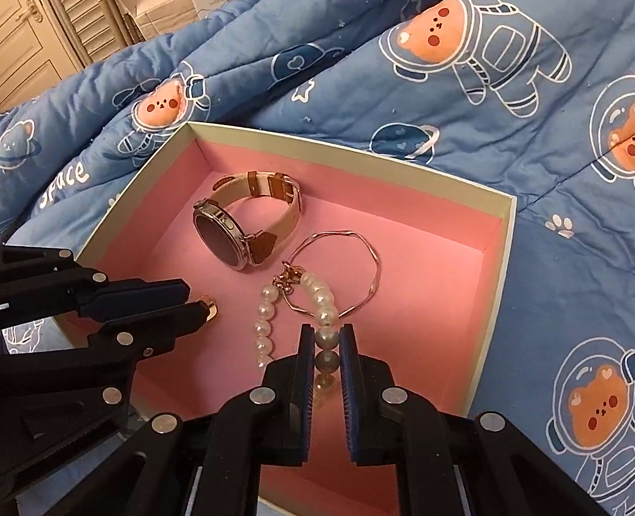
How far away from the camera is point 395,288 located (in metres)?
0.162

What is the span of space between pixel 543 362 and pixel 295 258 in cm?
14.8

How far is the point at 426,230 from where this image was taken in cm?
17.2

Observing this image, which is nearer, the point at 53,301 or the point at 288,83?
the point at 53,301

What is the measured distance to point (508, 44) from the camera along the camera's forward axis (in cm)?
12.0

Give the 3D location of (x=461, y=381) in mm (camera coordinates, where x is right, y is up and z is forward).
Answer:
(56, -48, 109)

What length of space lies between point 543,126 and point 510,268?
0.301 ft

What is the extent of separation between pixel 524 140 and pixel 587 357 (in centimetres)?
13.5

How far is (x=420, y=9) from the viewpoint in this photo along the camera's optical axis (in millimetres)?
186

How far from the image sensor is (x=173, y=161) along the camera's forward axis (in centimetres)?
18.8

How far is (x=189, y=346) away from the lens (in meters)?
0.162

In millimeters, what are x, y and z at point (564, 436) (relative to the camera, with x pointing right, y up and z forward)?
(122, -91, 104)

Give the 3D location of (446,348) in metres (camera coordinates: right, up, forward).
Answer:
(0.063, -0.045, 0.143)

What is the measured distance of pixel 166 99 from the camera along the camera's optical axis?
199 millimetres

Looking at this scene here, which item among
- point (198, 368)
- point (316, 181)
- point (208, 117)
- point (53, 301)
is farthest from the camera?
point (208, 117)

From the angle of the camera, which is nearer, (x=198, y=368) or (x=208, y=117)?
(x=198, y=368)

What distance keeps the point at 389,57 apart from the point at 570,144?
125mm

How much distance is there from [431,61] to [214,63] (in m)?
0.144

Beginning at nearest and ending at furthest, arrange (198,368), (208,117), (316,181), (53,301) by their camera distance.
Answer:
(53,301) → (198,368) → (316,181) → (208,117)

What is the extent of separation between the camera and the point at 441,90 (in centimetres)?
16.2

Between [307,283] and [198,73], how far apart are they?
167 mm

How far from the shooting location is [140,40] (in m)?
0.820

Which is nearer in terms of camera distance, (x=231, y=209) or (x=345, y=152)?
(x=345, y=152)
